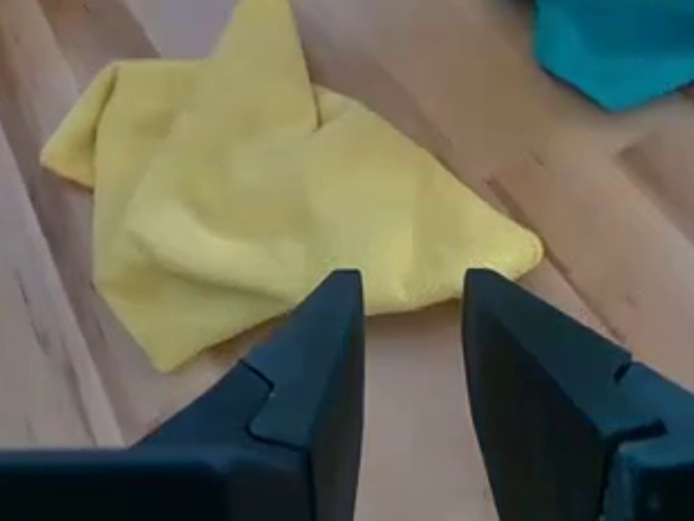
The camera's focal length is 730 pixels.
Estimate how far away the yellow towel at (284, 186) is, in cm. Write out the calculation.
Actual size ≈ 13.9 cm
Edges: (96, 285), (394, 130)
Size in the image = sqrt((394 - 96)^2 + (285 - 130)^2) = 336 px
Depth = focal length * actual size / size in the image = 730 * 13.9 / 336 = 30.2 cm
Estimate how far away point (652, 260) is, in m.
0.273
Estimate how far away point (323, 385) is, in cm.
6.8
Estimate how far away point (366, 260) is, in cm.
26.6
